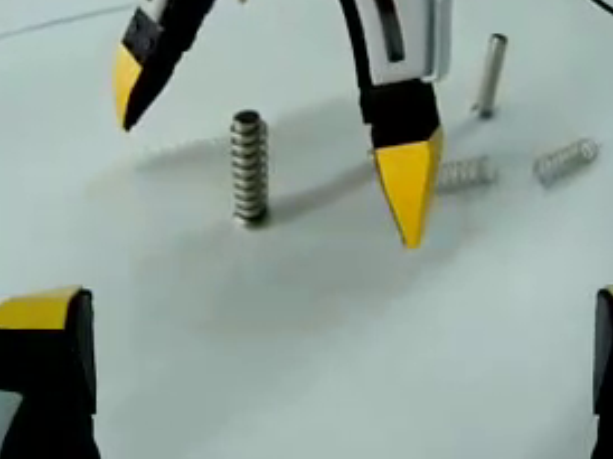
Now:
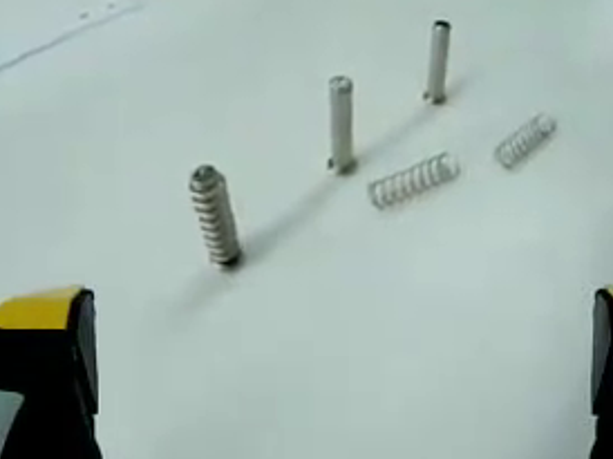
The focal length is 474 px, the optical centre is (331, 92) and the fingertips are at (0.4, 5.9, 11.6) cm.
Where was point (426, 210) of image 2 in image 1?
[459, 208]
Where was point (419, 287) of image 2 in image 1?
[441, 276]
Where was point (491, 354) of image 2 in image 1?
[502, 351]
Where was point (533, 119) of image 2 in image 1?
[577, 143]
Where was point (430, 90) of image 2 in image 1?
[479, 103]
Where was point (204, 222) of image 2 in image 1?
[238, 169]
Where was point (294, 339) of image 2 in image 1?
[305, 301]
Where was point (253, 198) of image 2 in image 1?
[290, 167]
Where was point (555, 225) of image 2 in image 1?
[586, 246]
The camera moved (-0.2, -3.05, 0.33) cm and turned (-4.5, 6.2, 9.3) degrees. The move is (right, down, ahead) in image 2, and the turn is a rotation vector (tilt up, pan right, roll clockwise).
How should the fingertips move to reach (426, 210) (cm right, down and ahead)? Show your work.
Match in image 1: (459, 208)
Lens distortion: small
Corrected for the turn = (459, 208) rotated by (4.5, -6.2, -9.3) degrees = (417, 150)
Shift in y = 150 - 210 = -60 px
Pixels from centre = 150 - 92 = 58 px
Depth = (focal length * move down - pixels from centre * move ahead) / shift = (474 * (-3.05) - 58 * 0.33) / (-60) = (-1445.7 - 19.14) / (-60) = -1464.84 / (-60) = 24.4 cm
Right of the camera: about 5.1 cm
Down from the camera: about 6.3 cm
From the fingertips = (right, down, depth) - fingertips = (5.1, 6.3, 24.4) - (0.4, 5.9, 11.6) = (4.7, 0.4, 12.8) cm
Between the fingers? no
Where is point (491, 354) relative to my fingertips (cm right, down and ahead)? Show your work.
Match in image 1: (502, 351)
Lens distortion: too large to triangulate
Estimated depth: about 16.7 cm
Right of the camera: about 6.6 cm
Down from the camera: about 10.9 cm
From the fingertips = (right, down, depth) - fingertips = (6.6, 10.9, 16.7) - (0.4, 5.9, 11.6) = (6.2, 5.0, 5.1) cm
Between the fingers? no
